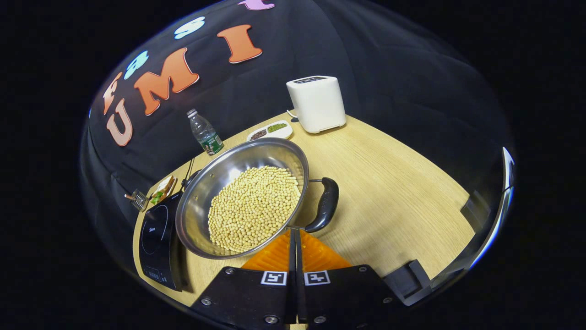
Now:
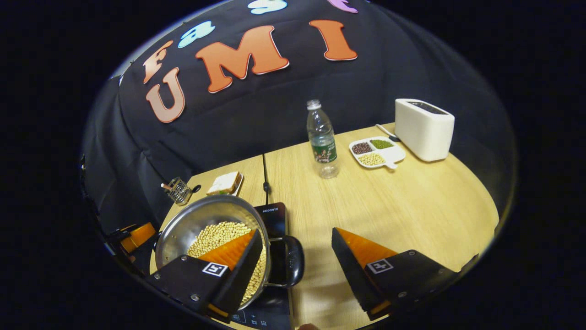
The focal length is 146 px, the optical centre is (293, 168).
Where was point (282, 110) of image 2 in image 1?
hidden
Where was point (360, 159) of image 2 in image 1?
hidden
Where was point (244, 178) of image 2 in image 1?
[177, 179]
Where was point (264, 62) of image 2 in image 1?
[180, 81]
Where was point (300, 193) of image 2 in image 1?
hidden
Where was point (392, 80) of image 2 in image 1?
[304, 64]
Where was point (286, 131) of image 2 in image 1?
hidden
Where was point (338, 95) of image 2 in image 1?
[246, 92]
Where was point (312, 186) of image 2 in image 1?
hidden
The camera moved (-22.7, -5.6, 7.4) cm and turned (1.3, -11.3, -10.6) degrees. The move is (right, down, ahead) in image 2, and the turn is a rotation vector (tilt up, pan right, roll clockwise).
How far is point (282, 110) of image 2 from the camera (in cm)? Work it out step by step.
Match in image 1: hidden, so can't triangulate
Depth ≈ 57.2 cm
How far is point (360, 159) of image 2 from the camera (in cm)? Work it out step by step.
Match in image 1: hidden, so can't triangulate
Depth ≈ 38.8 cm
